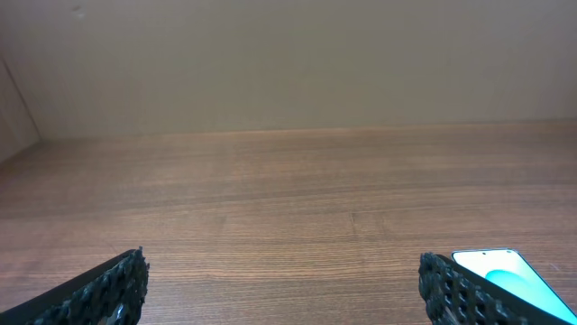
Tell me the sideways offset of the phone relative to the end effector. [inches] Answer in JSON. Count left as positive.
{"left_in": -8.4}
Question for the scene: gripper goes 8 inches ahead in its facing direction — is the phone still beyond it? Answer in JSON.
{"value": false}
